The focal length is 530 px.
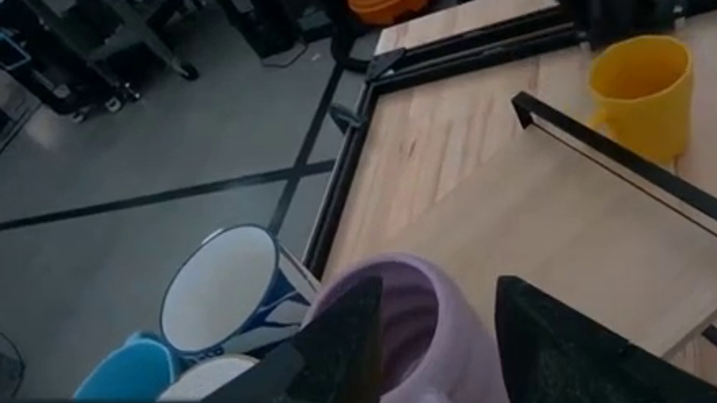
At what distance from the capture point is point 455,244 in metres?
0.379

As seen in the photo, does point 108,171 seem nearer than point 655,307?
No

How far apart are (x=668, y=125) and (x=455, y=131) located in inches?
11.53

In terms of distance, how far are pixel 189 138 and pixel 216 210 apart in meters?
0.846

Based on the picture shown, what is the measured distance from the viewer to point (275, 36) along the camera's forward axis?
332.6 cm

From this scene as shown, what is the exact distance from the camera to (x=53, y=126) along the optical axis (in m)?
4.534

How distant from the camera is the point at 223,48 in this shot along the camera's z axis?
3894 mm

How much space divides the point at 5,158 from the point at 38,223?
1.584 m

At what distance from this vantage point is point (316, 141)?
2.546 metres

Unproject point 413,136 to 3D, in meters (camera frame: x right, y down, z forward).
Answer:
(0.077, -0.089, 0.730)

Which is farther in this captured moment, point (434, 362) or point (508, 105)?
point (508, 105)

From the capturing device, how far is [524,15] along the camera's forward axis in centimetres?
76.4

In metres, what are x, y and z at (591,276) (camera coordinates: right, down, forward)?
(0.142, 0.045, 0.312)

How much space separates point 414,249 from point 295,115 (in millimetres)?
2485

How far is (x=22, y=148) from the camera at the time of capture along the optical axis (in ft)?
15.004

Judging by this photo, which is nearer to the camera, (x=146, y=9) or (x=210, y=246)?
(x=210, y=246)

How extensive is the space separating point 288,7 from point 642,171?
3153 mm

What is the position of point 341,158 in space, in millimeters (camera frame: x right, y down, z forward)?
(-23, -61, 759)

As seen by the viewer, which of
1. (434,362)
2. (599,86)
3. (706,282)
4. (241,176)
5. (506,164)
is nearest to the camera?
(434,362)

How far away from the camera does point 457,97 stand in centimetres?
73.7

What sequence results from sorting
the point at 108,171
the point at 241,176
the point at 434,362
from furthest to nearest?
the point at 108,171 → the point at 241,176 → the point at 434,362

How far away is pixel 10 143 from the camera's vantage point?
4802mm

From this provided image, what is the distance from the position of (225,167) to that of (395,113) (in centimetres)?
212.2
